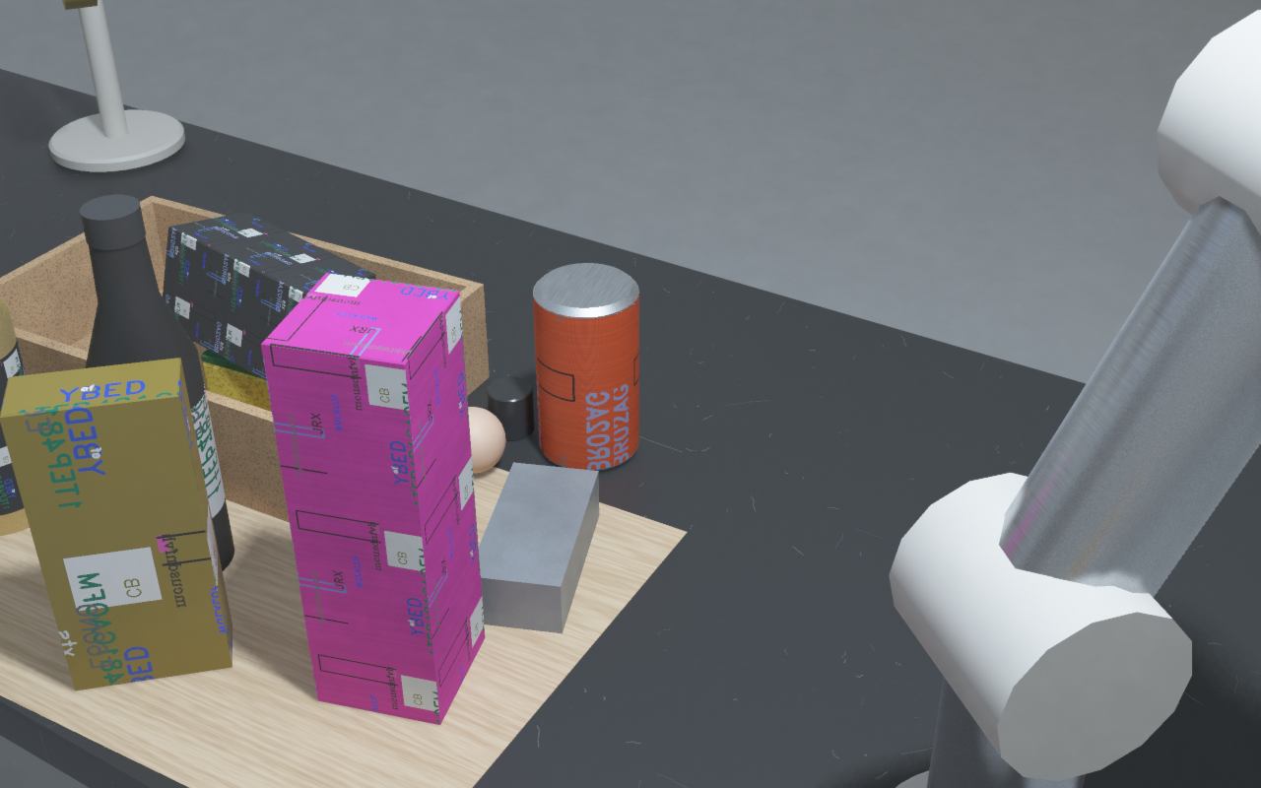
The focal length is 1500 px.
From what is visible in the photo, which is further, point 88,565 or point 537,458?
point 537,458

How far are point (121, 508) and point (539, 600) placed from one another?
0.743 feet

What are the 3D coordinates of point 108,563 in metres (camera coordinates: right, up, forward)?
(-0.266, -0.087, 0.766)

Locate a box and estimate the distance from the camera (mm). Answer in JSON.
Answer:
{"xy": [379, 491], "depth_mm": 707}

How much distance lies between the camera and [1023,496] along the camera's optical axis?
0.58m

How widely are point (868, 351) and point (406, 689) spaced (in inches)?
18.54

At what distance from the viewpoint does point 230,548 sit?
35.17 inches

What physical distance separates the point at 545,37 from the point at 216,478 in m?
2.71

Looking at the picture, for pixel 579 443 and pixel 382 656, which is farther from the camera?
pixel 579 443

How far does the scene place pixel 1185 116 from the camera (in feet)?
1.75

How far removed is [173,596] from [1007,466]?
523mm

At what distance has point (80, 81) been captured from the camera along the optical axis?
126.74 inches

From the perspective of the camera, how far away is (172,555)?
30.40 inches

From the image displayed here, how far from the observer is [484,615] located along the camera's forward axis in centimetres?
84.6

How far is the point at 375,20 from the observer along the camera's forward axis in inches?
139.42

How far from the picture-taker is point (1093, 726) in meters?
0.57

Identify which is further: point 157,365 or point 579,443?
point 579,443

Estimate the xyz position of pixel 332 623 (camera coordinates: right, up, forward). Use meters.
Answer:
(-0.151, -0.116, 0.763)
